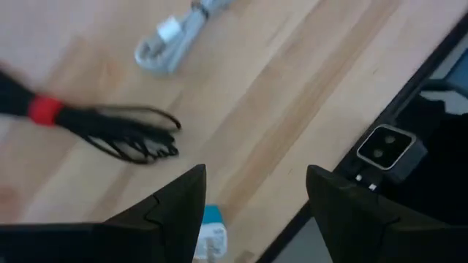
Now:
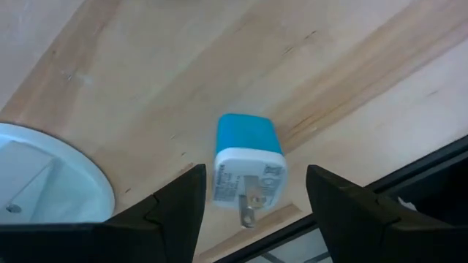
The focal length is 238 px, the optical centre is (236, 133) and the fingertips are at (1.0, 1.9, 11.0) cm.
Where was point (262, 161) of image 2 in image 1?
[211, 229]
